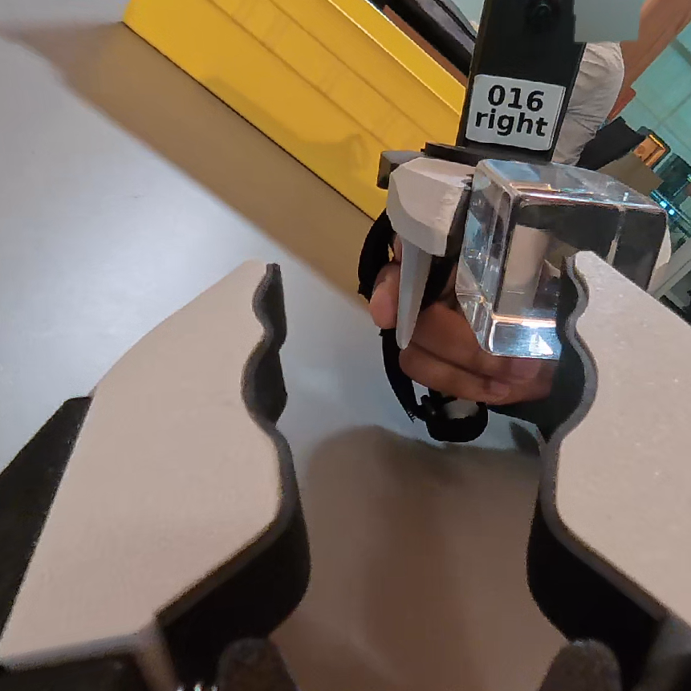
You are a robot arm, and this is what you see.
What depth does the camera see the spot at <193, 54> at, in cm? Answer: 44.7 cm
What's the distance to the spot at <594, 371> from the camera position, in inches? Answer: 3.6 in
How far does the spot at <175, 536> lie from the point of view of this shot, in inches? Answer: 3.0 in
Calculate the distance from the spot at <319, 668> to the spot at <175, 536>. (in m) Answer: 0.131 m
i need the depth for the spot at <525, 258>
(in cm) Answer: 14.0 cm
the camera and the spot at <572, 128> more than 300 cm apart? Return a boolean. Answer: false
